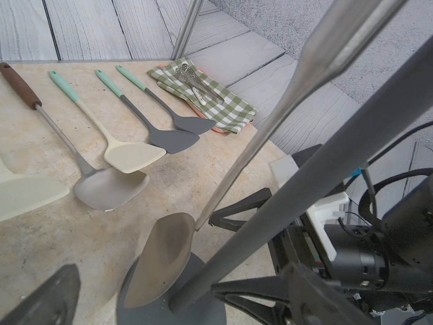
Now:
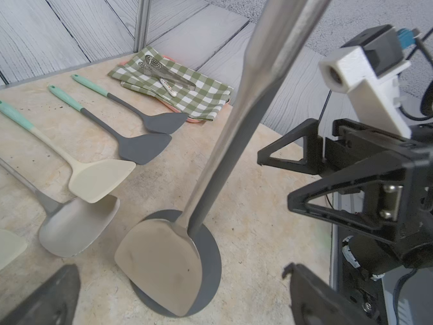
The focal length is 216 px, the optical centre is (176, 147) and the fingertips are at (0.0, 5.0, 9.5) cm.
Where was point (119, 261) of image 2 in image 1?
[139, 231]
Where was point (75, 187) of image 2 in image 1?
[110, 158]
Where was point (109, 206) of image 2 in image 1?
[137, 181]
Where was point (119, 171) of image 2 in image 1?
[151, 153]
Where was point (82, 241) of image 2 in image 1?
[111, 203]
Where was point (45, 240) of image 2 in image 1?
[80, 194]
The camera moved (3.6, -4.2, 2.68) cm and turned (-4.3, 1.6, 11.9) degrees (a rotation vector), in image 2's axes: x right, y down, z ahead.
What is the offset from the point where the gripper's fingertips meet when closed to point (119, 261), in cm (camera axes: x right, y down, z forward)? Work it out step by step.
Match in image 1: (139, 231)
Lens distortion: small
Corrected for the turn = (139, 231) rotated by (4.3, -1.6, -11.9) degrees = (150, 219)
Parallax in y = 219 - 261 = -42 px
Pixels from centre = 219 - 147 = 72 px
Depth = (focal length * move down - pixels from centre * move ahead) / parallax = (216 * (-4.2) - 72 * 2.68) / (-42) = (-907.2 - 192.96) / (-42) = -1100.16 / (-42) = 26.2 cm
Right of the camera ~ -6.9 cm
Down from the camera ~ 12.9 cm
Offset = (right, down, depth) - fingertips = (-6.9, 12.9, 26.2) - (0.0, 5.0, 9.5) = (-6.9, 7.9, 16.7) cm
Is that point where the fingertips would close? no
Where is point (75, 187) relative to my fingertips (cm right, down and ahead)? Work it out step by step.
Match in image 1: (110, 158)
Lens distortion: small
Corrected for the turn = (110, 158) rotated by (4.3, -1.6, -11.9) degrees = (106, 156)
Parallax in x = 106 - 75 = 31 px
Pixels from centre = 106 - 176 = -70 px
Depth = (focal length * move right - pixels from centre * move ahead) / parallax = (216 * 3.6 - (-70) * 2.68) / 31 = (777.6 - (-187.6)) / 31 = 965.2 / 31 = 31.1 cm
Right of the camera ~ -14.6 cm
Down from the camera ~ 5.4 cm
Offset = (right, down, depth) - fingertips = (-14.6, 5.4, 31.1) - (0.0, 5.0, 9.5) = (-14.6, 0.4, 21.6) cm
Is that point where the fingertips would close? no
